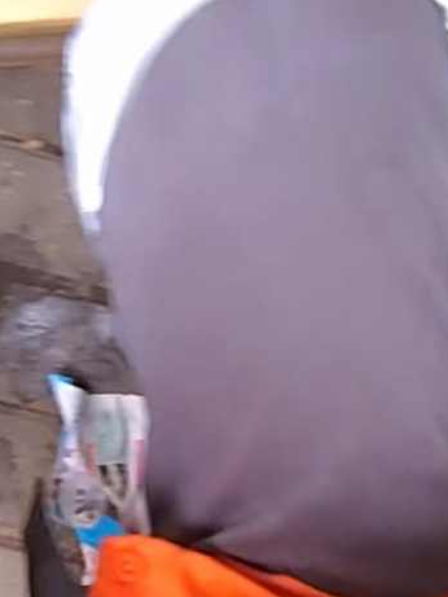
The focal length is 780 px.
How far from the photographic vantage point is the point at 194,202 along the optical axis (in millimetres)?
253

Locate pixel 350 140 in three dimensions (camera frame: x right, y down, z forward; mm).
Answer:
(39, -49, 236)

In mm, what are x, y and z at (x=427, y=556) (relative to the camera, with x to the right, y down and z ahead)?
(92, 115, 367)

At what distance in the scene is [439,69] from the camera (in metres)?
0.256

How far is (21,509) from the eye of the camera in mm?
722

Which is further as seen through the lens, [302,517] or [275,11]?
[302,517]

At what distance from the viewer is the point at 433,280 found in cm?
27.0

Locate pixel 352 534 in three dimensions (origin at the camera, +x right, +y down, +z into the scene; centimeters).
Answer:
(5.4, 9.7, 33.6)

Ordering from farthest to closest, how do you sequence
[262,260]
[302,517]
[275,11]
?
[302,517] → [262,260] → [275,11]

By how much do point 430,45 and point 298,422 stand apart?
14.0 cm

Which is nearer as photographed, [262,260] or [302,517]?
[262,260]

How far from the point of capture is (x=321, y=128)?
0.233 metres

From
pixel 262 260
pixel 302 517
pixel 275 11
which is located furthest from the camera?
pixel 302 517

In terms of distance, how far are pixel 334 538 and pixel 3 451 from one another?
0.454 m

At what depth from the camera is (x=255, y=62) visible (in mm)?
228

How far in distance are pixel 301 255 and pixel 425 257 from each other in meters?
0.046

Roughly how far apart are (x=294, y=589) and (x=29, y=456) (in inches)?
16.63

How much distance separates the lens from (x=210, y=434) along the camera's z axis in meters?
0.327

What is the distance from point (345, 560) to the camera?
34.8cm

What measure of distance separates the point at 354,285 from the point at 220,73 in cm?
8.1

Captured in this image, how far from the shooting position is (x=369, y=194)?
9.62 inches

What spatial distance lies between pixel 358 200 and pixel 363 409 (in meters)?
0.078
